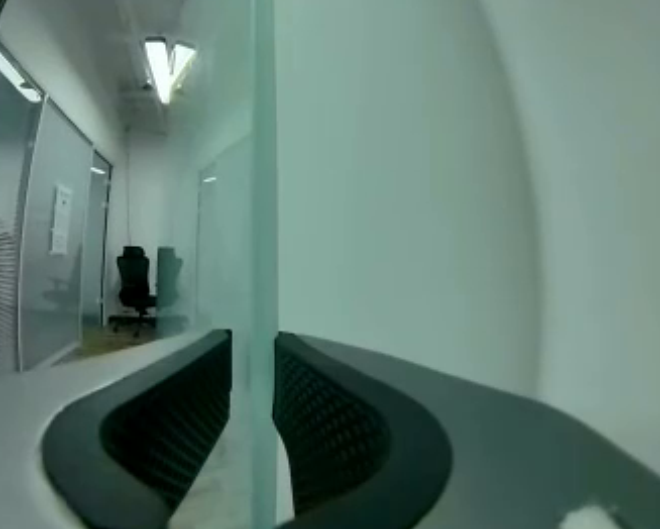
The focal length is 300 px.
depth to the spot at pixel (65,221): 1.82m
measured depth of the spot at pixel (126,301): 2.97m
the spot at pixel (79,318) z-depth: 2.22m
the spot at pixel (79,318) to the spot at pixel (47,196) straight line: 1.22m
